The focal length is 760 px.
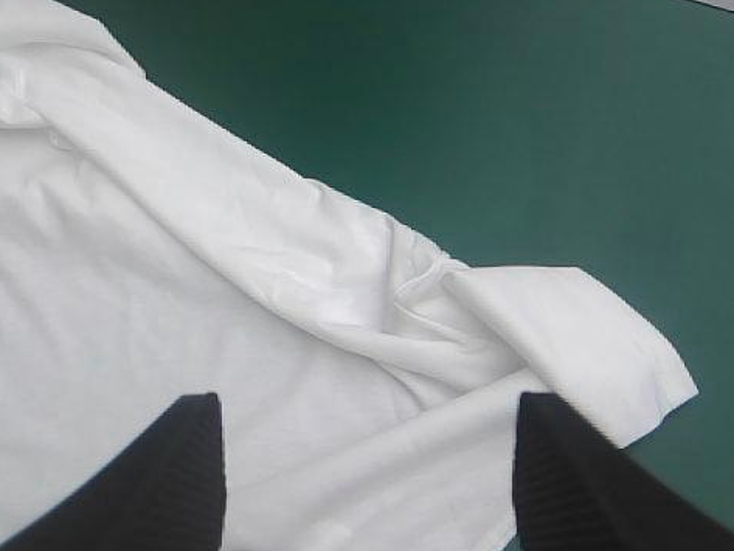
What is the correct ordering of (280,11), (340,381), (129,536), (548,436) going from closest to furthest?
(129,536) < (548,436) < (340,381) < (280,11)

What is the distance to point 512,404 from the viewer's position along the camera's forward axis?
447mm

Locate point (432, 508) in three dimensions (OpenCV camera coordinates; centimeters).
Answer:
(3.5, 12.6, 42.4)

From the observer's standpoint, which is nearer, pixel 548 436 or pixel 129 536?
pixel 129 536

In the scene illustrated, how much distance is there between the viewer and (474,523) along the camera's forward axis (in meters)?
0.422

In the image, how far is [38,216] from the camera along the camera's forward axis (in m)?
0.514

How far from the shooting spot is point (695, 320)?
46.5cm

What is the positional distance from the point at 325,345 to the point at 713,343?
229mm

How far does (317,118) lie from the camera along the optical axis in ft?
1.774

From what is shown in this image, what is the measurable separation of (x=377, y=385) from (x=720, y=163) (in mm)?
271

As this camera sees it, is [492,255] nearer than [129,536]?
No

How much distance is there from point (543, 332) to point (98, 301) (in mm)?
277

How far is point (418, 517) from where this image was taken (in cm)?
42.1

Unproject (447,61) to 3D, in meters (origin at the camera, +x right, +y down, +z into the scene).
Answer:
(0.059, -0.157, 0.557)

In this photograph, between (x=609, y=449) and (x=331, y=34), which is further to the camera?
(x=331, y=34)

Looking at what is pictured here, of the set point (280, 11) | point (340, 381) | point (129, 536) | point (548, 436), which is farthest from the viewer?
point (280, 11)

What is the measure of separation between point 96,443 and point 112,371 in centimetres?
4.3

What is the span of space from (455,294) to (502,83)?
6.69 inches

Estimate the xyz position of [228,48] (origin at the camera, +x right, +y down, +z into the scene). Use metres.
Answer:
(-0.104, -0.171, 0.572)

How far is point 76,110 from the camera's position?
55.0cm

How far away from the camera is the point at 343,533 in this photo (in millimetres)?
414

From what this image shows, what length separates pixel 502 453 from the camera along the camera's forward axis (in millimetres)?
438

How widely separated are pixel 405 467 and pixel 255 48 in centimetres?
32.8
